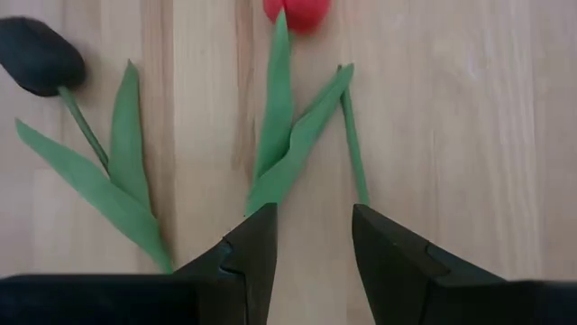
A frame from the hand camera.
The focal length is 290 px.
To line the gripper up with the red flower near (305, 12), it needs to move 0.4 cm to the left.
The lateral move that lines the hand up with the green leaf near (129, 216) is 9.7 cm to the left.
Measured from the fingertips in the gripper frame, the thin stem near (345, 97) lies 1.8 cm to the right, 3.4 cm up and 5.9 cm forward.
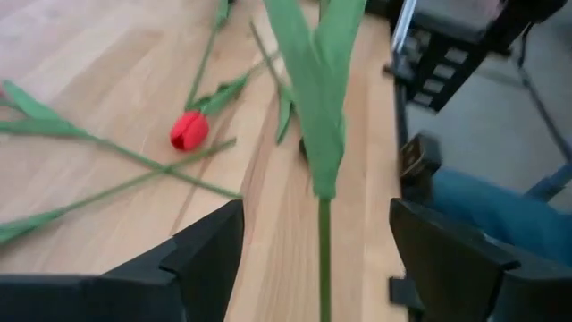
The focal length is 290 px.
To line the gripper up with the leaf near (29, 105), it needs to move 27.8 cm to the left.
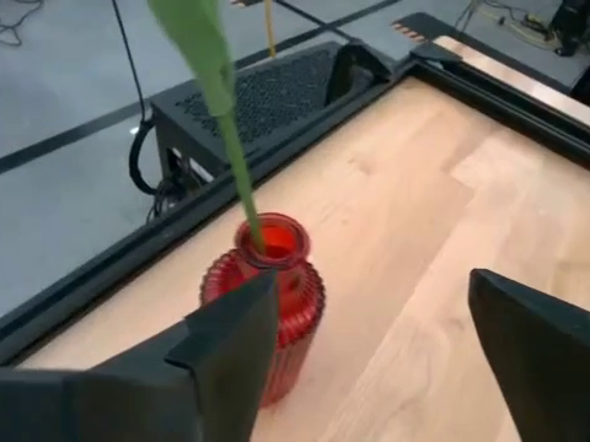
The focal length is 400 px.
To line the gripper up with the vase near (241, 263), it needs to move 4.9 cm to the left.
